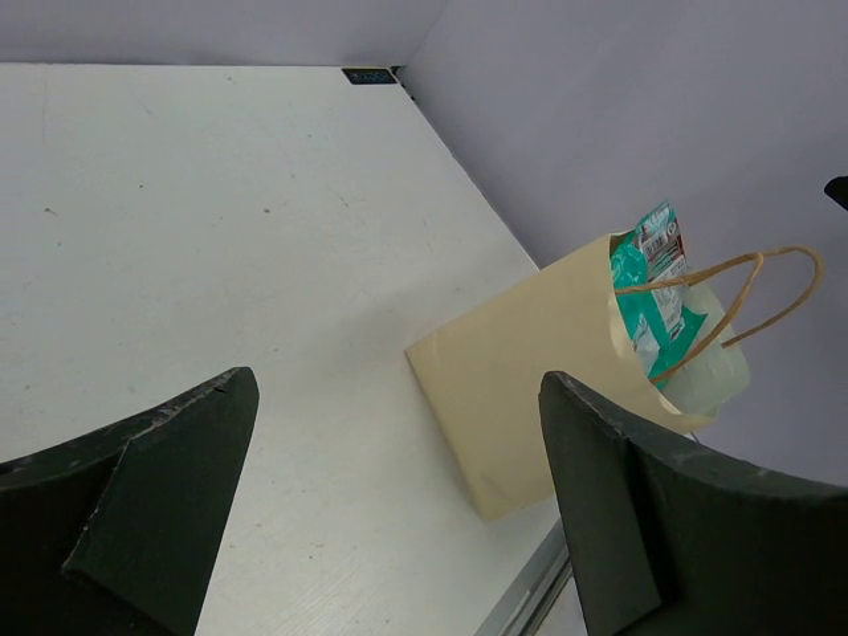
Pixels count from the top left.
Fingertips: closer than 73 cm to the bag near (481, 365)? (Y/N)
Y
